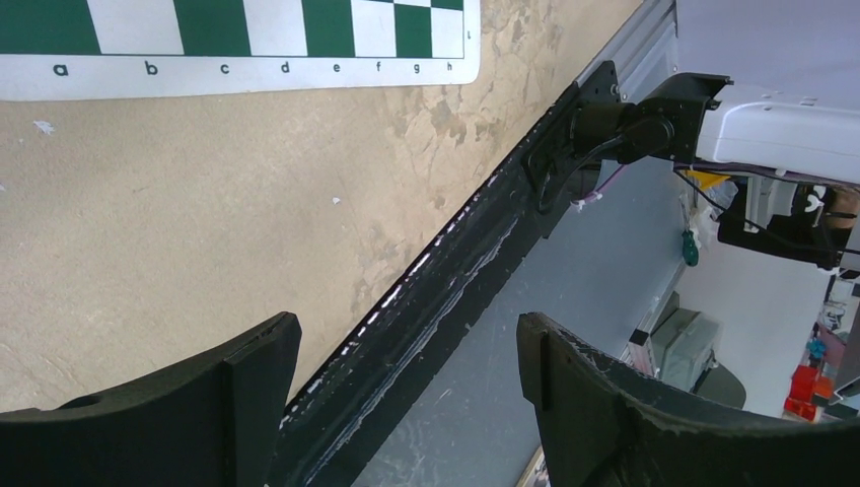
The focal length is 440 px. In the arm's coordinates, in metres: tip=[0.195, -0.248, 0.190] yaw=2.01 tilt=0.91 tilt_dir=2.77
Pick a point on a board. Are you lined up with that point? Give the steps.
Board: pixel (87, 50)
Where the gripper would land, going straight down: (228, 233)
Error right in the picture ~ -0.057 m
Error up in the picture ~ 0.101 m
Picture right, in the arm's axes = (cos(yaw), sin(yaw)) = (cos(2.01), sin(2.01)) = (-0.425, 0.905)
Picture up, in the arm's axes = (-sin(yaw), cos(yaw)) = (-0.905, -0.425)
Move = error right * picture right + error up * picture up = -0.057 * (-0.425, 0.905) + 0.101 * (-0.905, -0.425) = (-0.067, -0.095) m
Target = tip + move = (0.195, -0.248) + (-0.067, -0.095) = (0.128, -0.343) m
Distance to move = sqrt((-0.067)**2 + (-0.095)**2) = 0.116 m
Lined up (within 0.02 m)? 0.116 >= 0.02, so no
